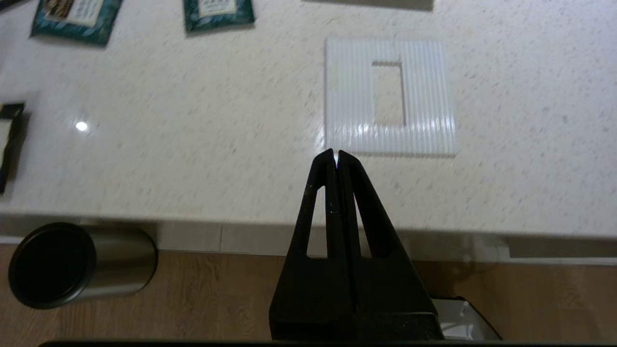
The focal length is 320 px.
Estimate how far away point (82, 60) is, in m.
0.301
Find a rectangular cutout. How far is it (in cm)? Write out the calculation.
Position in the image: (390, 96)
Edges: (374, 94), (402, 93)
Size in the image = √((402 - 374)² + (94 - 93)²) = 28 px
Physical size ≈ 2.8 cm
Depth = focal length · physical size / size in the image = 320 · 2.8 / 28 = 32.0 cm
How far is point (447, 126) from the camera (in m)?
0.304
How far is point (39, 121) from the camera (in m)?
0.283
